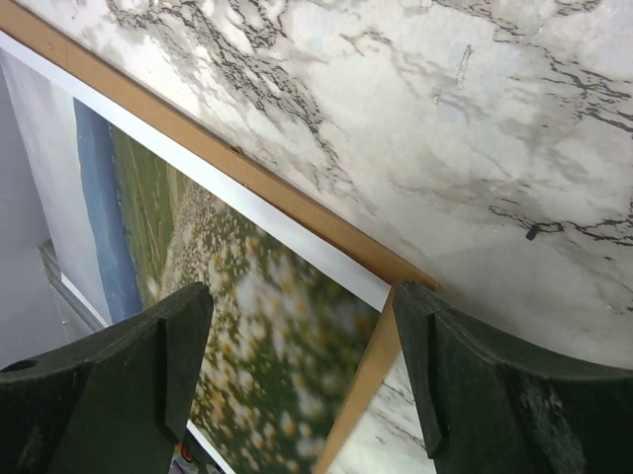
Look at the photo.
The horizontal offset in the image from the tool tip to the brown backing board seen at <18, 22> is 21.0 cm left.
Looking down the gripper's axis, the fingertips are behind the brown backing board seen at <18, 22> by 22.0 cm.
